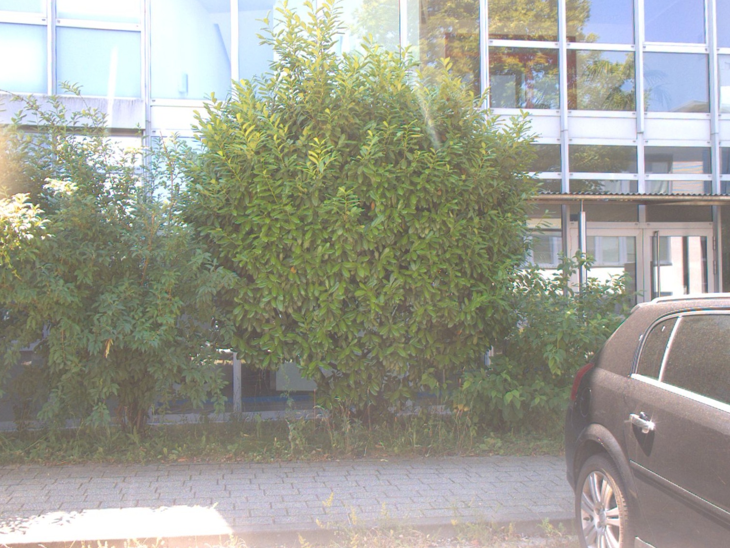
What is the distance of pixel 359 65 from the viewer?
6.52 metres

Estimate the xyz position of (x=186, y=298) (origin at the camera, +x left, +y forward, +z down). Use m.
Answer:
(1.51, 6.54, 0.20)

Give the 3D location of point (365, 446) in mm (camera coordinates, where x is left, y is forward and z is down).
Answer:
(2, 6694, 1419)

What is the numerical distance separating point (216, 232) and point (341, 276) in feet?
3.65

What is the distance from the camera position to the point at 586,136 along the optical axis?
453 inches

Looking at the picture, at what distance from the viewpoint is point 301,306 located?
6.79 m

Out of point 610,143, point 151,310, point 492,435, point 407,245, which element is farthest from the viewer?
point 610,143

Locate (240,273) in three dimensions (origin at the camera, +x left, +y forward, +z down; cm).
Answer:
(116, 723, 0)

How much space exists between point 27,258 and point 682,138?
31.8 ft

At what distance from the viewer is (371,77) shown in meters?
7.07

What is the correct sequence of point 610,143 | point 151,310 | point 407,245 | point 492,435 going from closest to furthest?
point 151,310
point 407,245
point 492,435
point 610,143

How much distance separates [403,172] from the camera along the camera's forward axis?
6.56 meters

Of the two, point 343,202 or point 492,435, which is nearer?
point 343,202

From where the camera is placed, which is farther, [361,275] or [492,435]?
[492,435]

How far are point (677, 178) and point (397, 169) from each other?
6.81 metres

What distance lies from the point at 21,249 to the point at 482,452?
4.07 m

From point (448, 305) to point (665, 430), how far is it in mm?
3307

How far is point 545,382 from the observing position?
282 inches

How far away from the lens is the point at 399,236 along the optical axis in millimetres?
6831

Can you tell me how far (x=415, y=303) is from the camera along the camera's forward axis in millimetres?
6928

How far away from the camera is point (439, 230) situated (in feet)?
22.2

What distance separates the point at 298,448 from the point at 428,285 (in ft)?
5.77
